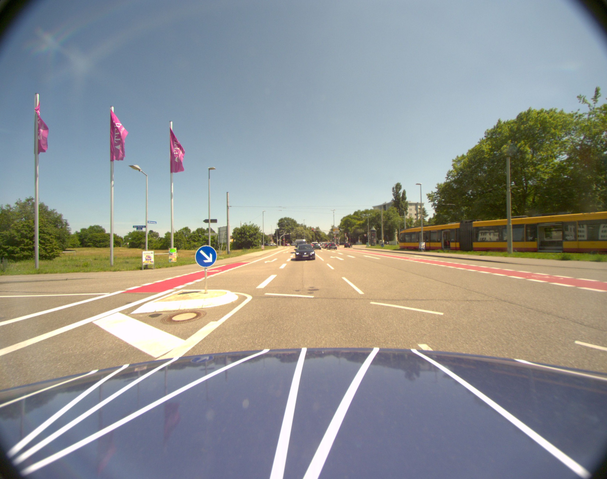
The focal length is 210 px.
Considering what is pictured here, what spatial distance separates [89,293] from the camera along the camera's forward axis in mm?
7822

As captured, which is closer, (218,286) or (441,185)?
(218,286)

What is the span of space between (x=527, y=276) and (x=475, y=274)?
1.89 m

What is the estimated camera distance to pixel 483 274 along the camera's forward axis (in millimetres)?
9602

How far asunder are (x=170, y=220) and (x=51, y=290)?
33.5 ft

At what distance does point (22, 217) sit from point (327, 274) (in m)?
61.7

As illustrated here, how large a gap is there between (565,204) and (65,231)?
83.8m

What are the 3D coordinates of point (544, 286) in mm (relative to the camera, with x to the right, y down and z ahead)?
(7901, 1481, 7029)

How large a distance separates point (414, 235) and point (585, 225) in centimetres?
1893

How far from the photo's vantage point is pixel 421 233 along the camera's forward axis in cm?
2968

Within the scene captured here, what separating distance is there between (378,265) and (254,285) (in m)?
8.62

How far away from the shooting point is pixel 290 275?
35.9 ft

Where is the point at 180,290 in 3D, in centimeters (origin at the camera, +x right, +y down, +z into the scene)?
(-457, 179, 785)

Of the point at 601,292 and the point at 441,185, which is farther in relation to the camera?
the point at 441,185

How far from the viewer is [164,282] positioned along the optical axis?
31.3 feet

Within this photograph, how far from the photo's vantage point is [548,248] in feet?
62.5

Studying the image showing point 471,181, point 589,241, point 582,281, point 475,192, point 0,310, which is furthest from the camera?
point 475,192

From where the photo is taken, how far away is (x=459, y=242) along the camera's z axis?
76.6ft

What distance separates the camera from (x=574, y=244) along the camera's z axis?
644 inches

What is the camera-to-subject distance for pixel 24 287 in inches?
367

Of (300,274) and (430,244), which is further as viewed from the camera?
(430,244)

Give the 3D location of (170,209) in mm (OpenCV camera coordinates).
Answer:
(-11365, -2752, 18030)

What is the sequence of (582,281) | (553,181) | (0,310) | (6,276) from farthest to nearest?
(553,181), (6,276), (582,281), (0,310)
